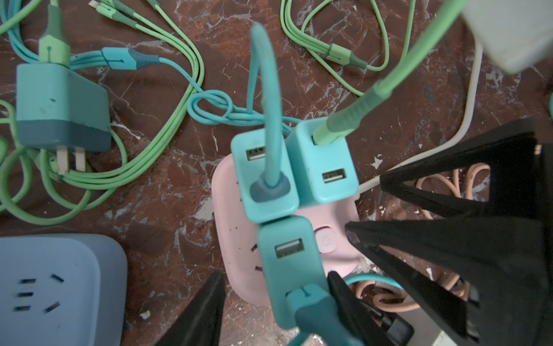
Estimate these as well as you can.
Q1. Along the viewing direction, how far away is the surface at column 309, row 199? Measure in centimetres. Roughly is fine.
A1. 10 cm.

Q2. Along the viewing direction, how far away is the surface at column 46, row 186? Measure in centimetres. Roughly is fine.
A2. 13 cm.

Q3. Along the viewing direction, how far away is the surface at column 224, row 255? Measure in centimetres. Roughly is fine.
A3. 12 cm.

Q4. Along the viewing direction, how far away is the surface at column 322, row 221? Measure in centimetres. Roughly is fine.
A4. 13 cm.

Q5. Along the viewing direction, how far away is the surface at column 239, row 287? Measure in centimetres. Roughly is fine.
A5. 12 cm.

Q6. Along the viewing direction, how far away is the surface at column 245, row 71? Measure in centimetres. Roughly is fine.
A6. 18 cm.

